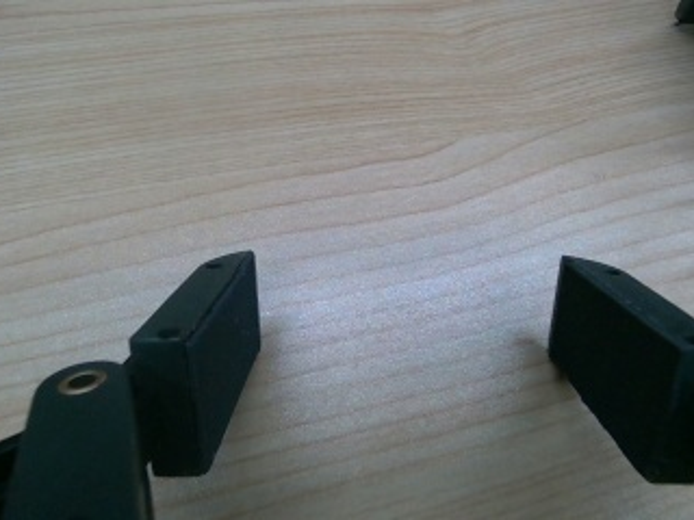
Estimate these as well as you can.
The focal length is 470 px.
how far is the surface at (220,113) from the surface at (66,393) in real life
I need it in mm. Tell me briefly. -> A string stretched from the surface at (66,393) to the surface at (220,113) would measure 104 mm.
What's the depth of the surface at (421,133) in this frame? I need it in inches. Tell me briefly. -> The surface at (421,133) has a depth from the camera of 5.6 in.
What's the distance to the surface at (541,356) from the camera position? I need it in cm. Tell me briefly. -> The depth of the surface at (541,356) is 10.8 cm.
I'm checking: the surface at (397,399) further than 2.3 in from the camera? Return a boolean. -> true
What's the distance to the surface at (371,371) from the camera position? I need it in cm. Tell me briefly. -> The camera is separated from the surface at (371,371) by 10.7 cm.
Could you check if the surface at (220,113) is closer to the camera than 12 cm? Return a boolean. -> false
